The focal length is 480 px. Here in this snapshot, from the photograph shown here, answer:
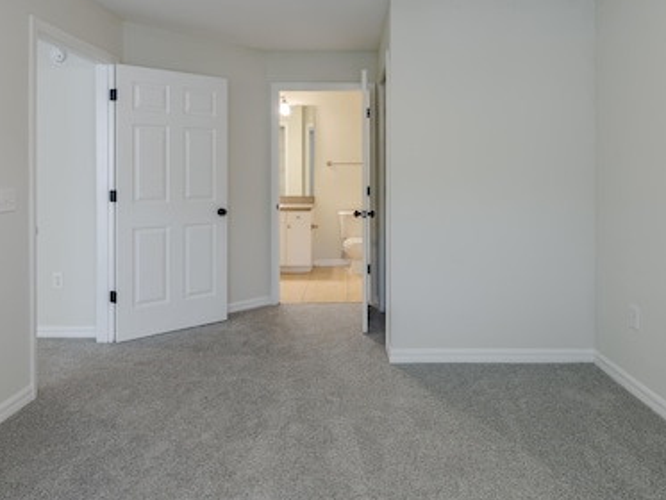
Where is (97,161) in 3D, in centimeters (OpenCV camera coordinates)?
(-165, -65, 365)

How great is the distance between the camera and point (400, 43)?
116 inches

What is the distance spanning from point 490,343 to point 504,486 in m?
1.32

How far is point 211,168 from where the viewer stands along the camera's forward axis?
407 cm

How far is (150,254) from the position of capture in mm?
3843

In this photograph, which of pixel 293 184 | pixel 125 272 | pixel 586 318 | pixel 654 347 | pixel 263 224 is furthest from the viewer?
pixel 293 184

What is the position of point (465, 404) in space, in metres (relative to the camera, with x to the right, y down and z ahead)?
(0.71, 0.81, 2.56)

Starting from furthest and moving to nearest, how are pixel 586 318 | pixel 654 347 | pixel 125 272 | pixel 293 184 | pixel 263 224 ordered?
1. pixel 293 184
2. pixel 263 224
3. pixel 125 272
4. pixel 586 318
5. pixel 654 347

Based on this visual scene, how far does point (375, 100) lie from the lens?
4.33 m

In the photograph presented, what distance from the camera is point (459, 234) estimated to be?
9.94 feet

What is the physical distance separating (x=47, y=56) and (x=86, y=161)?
78 centimetres

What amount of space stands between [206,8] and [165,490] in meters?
2.86

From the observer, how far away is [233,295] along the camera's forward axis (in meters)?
4.52

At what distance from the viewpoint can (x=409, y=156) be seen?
2999mm

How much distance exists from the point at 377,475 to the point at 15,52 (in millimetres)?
2657

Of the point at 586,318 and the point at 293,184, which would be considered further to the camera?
the point at 293,184

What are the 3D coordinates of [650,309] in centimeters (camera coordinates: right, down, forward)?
(167, 31, 238)

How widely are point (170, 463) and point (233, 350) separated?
1.36m

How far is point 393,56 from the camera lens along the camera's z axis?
295 centimetres

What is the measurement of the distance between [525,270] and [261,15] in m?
2.53

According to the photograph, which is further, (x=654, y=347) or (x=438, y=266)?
(x=438, y=266)

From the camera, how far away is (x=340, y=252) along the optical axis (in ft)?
22.8

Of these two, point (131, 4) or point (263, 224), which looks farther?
point (263, 224)
